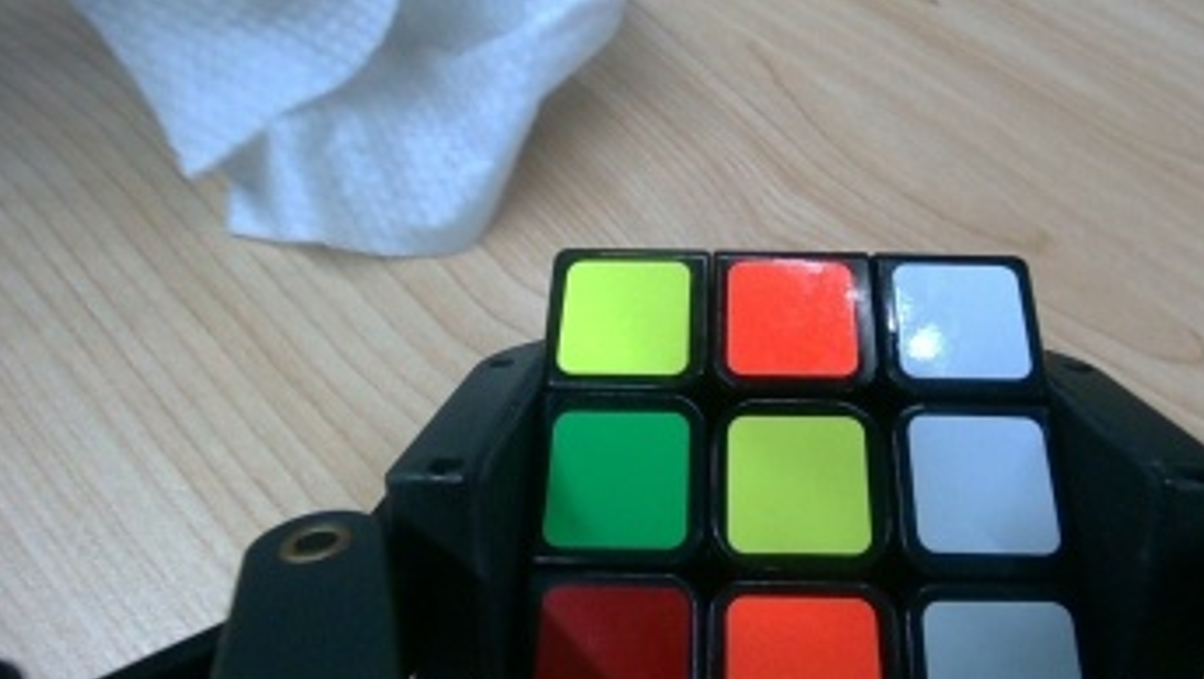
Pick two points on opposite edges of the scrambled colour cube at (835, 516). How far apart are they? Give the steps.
True span ≈ 4.9 cm
Edge pixels: (533, 516), (1065, 516)
Span in the image = 1065 - 533 = 532 px
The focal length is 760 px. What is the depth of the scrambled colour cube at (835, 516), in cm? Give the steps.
Depth = focal length * true span / span in the image = 760 * 4.9 / 532 = 7.0 cm
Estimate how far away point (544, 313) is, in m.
0.163
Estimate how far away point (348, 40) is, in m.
0.161
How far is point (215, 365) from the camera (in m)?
0.152
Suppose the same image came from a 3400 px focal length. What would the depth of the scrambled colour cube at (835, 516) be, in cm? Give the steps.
Depth = focal length * true span / span in the image = 3400 * 4.9 / 532 = 31.3 cm
